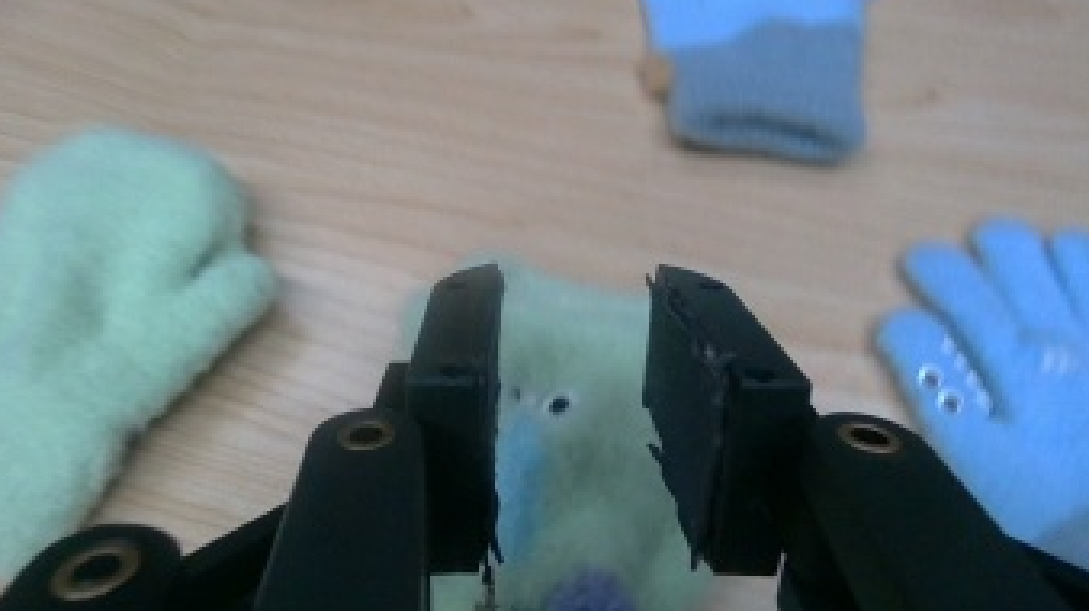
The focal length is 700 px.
Question: Going sideways from the right border of the picture to the fluffy blue glove at 750,4, would the path cross the green mitten at 114,287's horizontal position? Answer in JSON.
Answer: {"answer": "no"}

Question: Turn this photo 90° to the right: does the fluffy blue glove at 750,4 end up above or below the green mitten at 114,287? Answer in JSON.
Answer: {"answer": "below"}

Question: Suppose the grey cuff at 766,94 and a cup placed at the exact middle of the image trade positions. Which way does the grey cuff at 766,94 travel, left or right? Answer in JSON.
Answer: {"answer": "left"}

Question: If the camera were focused on the green mitten at 114,287, would switching to the fluffy blue glove at 750,4 mean focusing farther away? Answer in JSON.
Answer: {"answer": "yes"}

